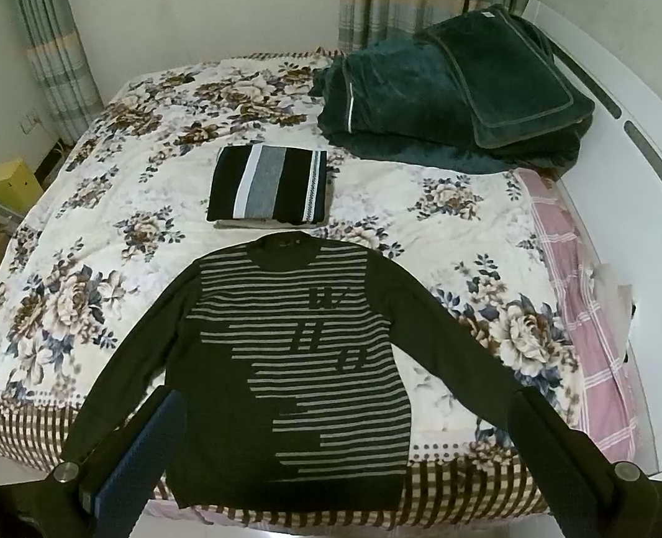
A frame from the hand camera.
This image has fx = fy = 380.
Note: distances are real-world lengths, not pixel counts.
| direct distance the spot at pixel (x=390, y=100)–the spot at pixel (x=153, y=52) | 1523 millimetres |
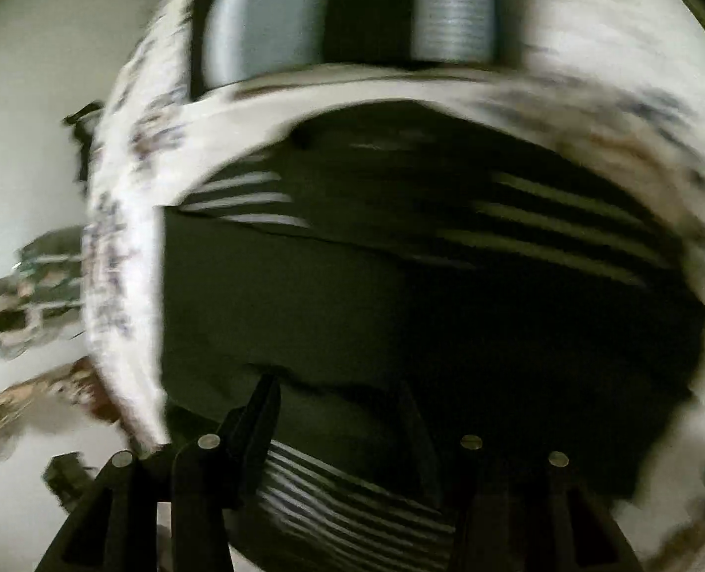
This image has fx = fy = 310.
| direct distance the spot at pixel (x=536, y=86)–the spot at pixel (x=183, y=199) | 306 millimetres |
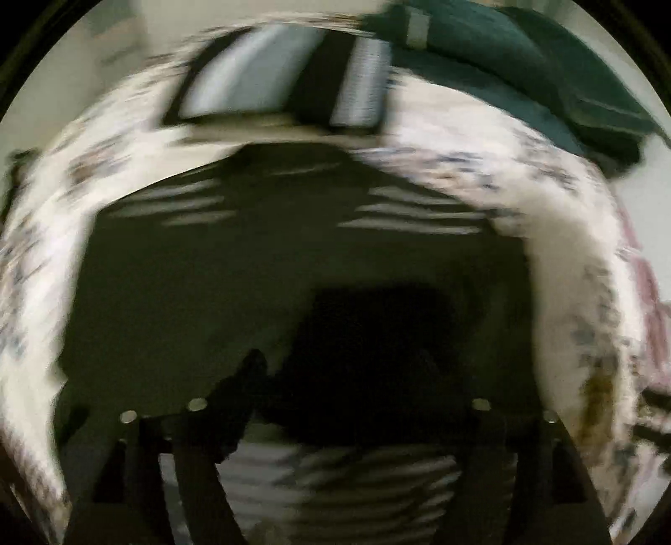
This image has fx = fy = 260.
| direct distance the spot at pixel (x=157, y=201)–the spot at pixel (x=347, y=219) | 213 millimetres |
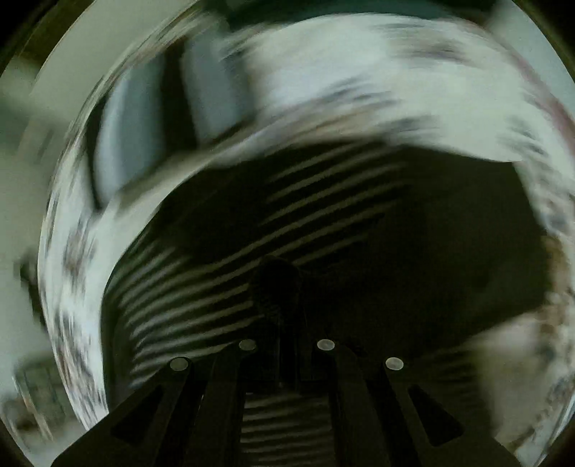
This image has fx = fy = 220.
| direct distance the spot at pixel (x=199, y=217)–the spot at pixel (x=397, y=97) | 246 millimetres |
